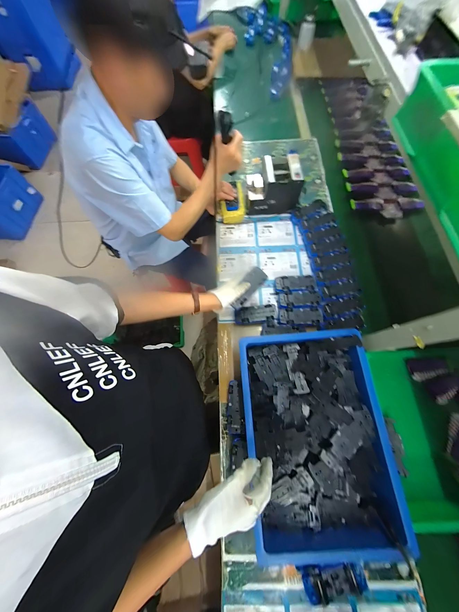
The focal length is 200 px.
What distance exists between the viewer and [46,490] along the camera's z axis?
0.476 ft

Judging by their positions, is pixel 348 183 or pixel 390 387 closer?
pixel 390 387

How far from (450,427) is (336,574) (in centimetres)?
44.5

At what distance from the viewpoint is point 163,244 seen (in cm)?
86.1

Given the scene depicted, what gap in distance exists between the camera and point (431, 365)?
578mm

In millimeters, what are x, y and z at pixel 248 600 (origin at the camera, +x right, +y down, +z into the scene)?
(42, 670, 463)

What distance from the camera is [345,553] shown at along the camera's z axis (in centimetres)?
39.0

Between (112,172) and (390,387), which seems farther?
(390,387)

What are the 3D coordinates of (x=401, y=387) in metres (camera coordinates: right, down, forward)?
(0.489, 0.231, 0.578)

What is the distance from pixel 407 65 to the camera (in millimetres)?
482

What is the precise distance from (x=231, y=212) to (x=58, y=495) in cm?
78.0

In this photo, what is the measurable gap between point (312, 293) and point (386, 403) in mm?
373

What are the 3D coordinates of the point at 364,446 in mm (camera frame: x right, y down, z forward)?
(305, 318, 462)

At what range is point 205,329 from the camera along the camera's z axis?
1207mm

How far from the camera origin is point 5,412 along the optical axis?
15.4cm

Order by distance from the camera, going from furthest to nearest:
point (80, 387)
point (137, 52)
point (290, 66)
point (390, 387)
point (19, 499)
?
point (290, 66) → point (390, 387) → point (137, 52) → point (80, 387) → point (19, 499)

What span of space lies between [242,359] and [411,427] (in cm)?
47.4

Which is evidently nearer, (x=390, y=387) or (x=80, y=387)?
(x=80, y=387)

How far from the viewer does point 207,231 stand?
111.7 centimetres

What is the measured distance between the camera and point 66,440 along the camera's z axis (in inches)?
6.58

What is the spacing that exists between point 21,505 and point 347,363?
0.59 m

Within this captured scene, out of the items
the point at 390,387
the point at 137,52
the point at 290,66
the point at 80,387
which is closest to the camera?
the point at 80,387

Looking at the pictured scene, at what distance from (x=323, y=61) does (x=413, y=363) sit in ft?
5.75
